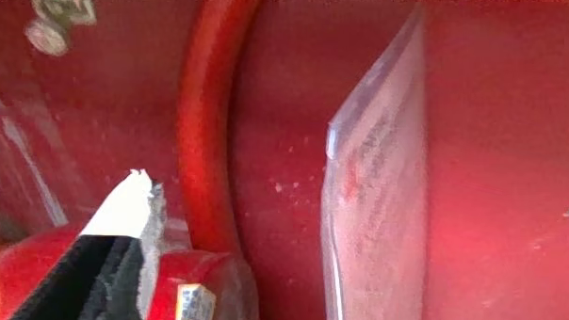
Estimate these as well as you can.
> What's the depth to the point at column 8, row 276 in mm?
approx. 213 millimetres
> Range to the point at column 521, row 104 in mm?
approx. 227 millimetres
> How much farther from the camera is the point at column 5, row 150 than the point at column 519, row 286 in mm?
approx. 74 millimetres
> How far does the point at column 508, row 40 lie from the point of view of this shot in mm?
approx. 219 millimetres
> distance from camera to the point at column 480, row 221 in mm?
approx. 252 millimetres
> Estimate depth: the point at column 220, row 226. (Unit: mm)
approx. 275 millimetres
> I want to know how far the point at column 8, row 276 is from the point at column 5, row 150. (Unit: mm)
approx. 137 millimetres
